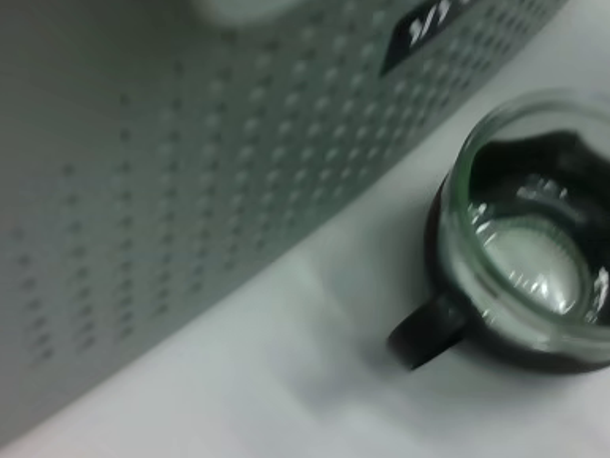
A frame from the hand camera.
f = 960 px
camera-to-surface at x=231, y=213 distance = 216 mm
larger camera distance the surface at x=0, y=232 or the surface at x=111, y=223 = The surface at x=111, y=223
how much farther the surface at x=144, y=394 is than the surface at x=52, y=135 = 128 mm
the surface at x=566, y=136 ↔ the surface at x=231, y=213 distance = 118 mm
